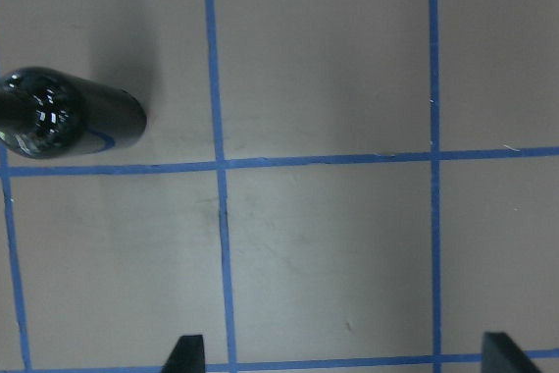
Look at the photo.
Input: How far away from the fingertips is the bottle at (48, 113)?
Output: 28.9 centimetres.
